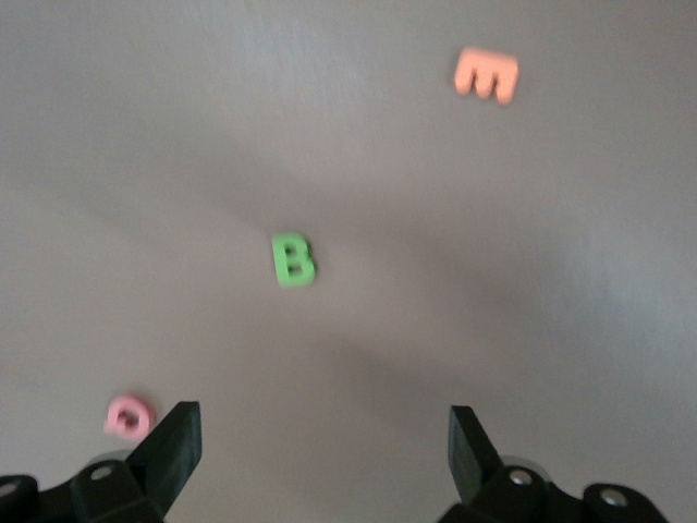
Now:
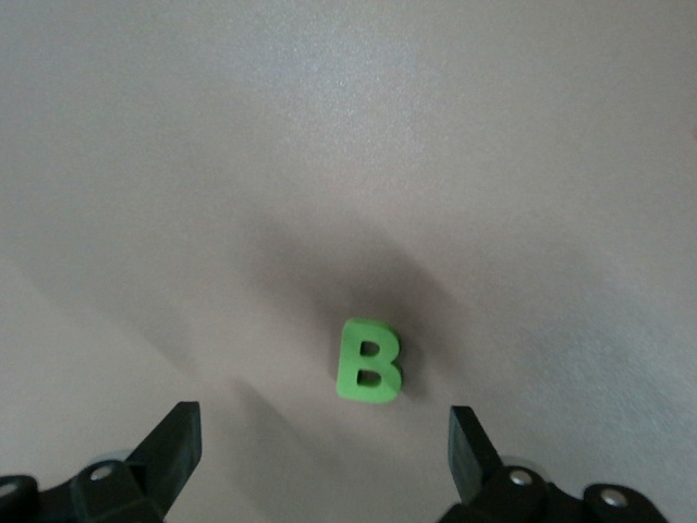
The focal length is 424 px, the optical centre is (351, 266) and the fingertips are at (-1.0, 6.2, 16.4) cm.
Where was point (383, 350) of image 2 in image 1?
[298, 248]
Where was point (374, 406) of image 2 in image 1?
[304, 289]
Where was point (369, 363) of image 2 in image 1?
[292, 259]
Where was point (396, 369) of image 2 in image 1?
[309, 259]
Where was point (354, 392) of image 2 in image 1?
[288, 280]
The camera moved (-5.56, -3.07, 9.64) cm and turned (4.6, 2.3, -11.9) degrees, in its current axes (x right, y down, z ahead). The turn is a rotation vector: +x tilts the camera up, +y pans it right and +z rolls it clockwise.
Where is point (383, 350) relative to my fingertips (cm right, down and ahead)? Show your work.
In image 1: (298, 248)
Lens distortion: small
With the camera's turn undone = (298, 248) rotated by (-4.6, -2.3, 11.9) degrees = (282, 269)
Parallax in x = 282 - 383 = -101 px
Pixels from centre = 282 - 351 = -69 px
Depth = (focal length * move right - pixels from centre * move ahead) / parallax = (424 * (-5.56) - (-69) * 9.64) / (-101) = (-2357.44 - (-665.16)) / (-101) = -1692.28 / (-101) = 16.8 cm
Right of the camera = (x - centre x) * depth / focal length = (383 - 351) * 16.8 / 424 = 1.3 cm
Down from the camera = (y - centre y) * depth / focal length = (350 - 266) * 16.8 / 424 = 3.3 cm
From the fingertips = (right, down, depth) - fingertips = (1.3, 3.3, 16.8) - (-1.0, 6.2, 16.4) = (2.3, -2.9, 0.4) cm
Between the fingers? no
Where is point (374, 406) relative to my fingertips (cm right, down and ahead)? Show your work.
In image 1: (304, 289)
Lens distortion: small
With the camera's turn undone = (304, 289) rotated by (-4.6, -2.3, 11.9) degrees = (279, 311)
Parallax in x = 279 - 374 = -95 px
Pixels from centre = 279 - 351 = -72 px
Depth = (focal length * move right - pixels from centre * move ahead) / parallax = (424 * (-5.56) - (-72) * 9.64) / (-95) = (-2357.44 - (-694.08)) / (-95) = -1663.36 / (-95) = 17.5 cm
Right of the camera = (x - centre x) * depth / focal length = (374 - 351) * 17.5 / 424 = 0.9 cm
Down from the camera = (y - centre y) * depth / focal length = (406 - 266) * 17.5 / 424 = 5.8 cm
From the fingertips = (right, down, depth) - fingertips = (0.9, 5.8, 17.5) - (-1.0, 6.2, 16.4) = (1.9, -0.4, 1.1) cm
Between the fingers? maybe
